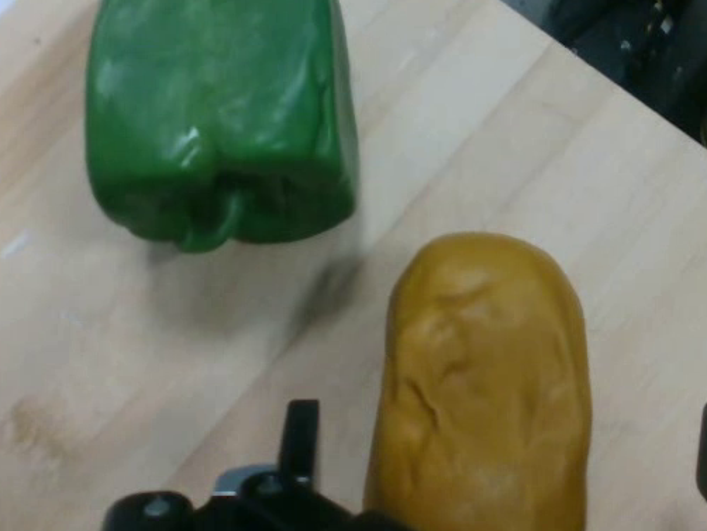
Say which is more distant from the camera: the spot at pixel (210, 179) or the spot at pixel (399, 111).
the spot at pixel (399, 111)
What's the depth of the spot at pixel (366, 95) in this frame (millimeters)?
270 millimetres
The spot at pixel (487, 437) or the spot at pixel (117, 269), which one's closer?
the spot at pixel (487, 437)
What's the distance from my viewpoint to the spot at pixel (557, 61) (millimeters)?
270 millimetres
distance from the spot at pixel (399, 111) to the spot at pixel (210, 179) (millimeters)?
86 millimetres
What's the 3D distance the spot at pixel (366, 95) to the spot at pixel (487, 437) (millimeters)?
126 millimetres
Find the real distance, not the image one, between the spot at pixel (464, 33) and the spot at pixel (557, 61). (in millimeters)
31 millimetres
